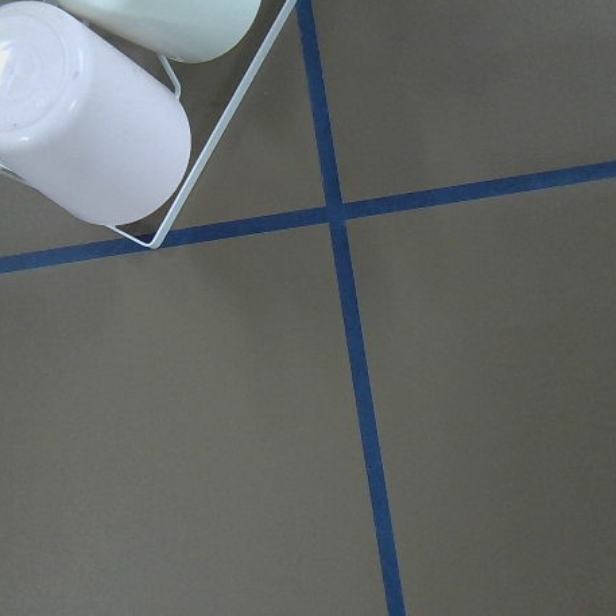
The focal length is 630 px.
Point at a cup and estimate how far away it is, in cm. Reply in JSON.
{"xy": [49, 97], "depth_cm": 21.8}
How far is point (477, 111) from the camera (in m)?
0.37
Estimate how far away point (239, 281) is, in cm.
37.7
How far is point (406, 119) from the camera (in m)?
0.38
